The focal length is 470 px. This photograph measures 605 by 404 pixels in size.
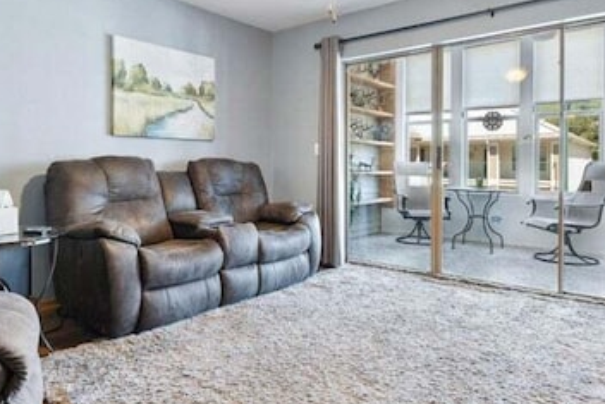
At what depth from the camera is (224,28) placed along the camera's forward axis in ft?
15.3

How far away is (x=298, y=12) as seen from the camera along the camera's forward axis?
179 inches

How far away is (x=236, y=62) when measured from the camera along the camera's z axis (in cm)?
482

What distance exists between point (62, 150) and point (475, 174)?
3942mm

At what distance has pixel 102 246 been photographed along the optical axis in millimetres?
2710

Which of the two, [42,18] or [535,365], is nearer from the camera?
[535,365]

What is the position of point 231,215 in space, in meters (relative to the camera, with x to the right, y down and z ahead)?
(-0.63, 0.11, 4.13)

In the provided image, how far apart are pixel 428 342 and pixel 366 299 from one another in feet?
2.81

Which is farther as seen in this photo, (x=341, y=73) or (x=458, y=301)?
(x=341, y=73)

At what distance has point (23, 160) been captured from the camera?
3.19m

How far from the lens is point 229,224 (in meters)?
3.62

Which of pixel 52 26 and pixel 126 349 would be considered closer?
pixel 126 349

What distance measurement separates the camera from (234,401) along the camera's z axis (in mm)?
2069

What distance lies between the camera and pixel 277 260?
3.74 m

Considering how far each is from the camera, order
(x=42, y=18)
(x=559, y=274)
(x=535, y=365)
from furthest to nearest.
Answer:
1. (x=559, y=274)
2. (x=42, y=18)
3. (x=535, y=365)

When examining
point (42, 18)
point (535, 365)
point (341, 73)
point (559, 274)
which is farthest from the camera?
point (341, 73)

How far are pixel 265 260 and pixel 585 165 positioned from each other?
3046 millimetres

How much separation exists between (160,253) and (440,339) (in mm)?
1735

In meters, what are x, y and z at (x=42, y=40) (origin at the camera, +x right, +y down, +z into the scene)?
(-1.87, -1.16, 3.21)

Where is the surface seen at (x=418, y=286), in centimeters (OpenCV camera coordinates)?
(94, 68, 406)

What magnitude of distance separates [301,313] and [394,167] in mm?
2330

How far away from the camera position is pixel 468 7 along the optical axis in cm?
395

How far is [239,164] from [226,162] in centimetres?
16
